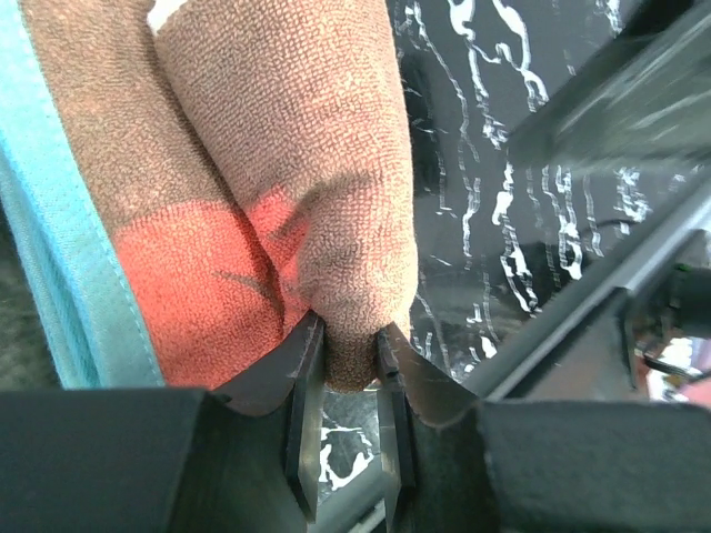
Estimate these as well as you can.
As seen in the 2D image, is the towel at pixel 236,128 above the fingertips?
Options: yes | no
yes
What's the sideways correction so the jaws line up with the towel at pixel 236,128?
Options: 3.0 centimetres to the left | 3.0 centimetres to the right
3.0 centimetres to the left
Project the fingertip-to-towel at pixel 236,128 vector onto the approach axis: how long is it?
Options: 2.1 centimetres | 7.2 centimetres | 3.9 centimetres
2.1 centimetres
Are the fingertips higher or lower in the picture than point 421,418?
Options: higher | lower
higher
